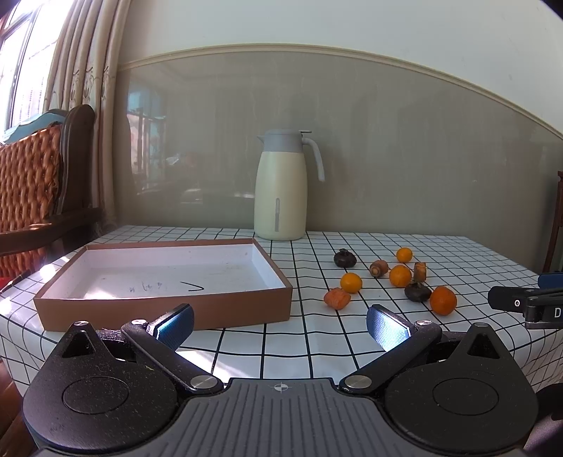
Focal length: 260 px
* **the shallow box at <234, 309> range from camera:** 28.8 centimeters.
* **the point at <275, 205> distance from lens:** 61.3 centimeters.
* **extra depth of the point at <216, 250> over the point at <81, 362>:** 41.7 centimeters.
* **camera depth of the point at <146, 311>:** 25.4 centimeters.
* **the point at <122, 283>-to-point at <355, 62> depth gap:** 27.1 centimeters.
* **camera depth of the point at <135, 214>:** 75.9 centimeters.
